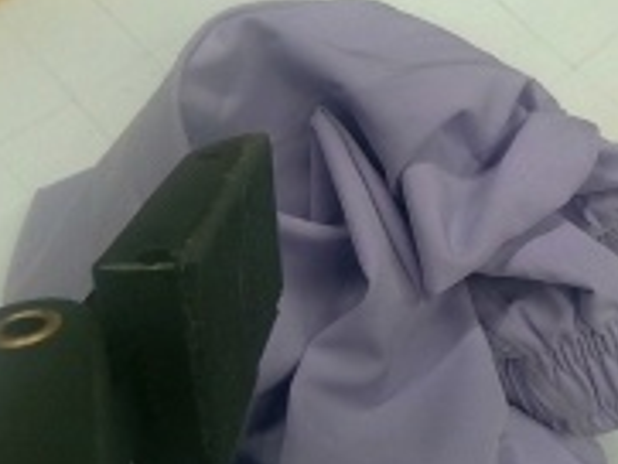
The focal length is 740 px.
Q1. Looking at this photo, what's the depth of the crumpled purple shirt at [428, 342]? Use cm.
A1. 16 cm.

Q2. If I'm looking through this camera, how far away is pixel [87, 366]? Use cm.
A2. 7 cm.

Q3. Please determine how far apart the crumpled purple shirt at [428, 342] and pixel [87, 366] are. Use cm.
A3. 10 cm.

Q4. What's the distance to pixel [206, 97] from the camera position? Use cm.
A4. 15 cm.

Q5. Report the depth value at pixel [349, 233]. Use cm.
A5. 16 cm.

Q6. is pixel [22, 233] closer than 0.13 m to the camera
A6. No.

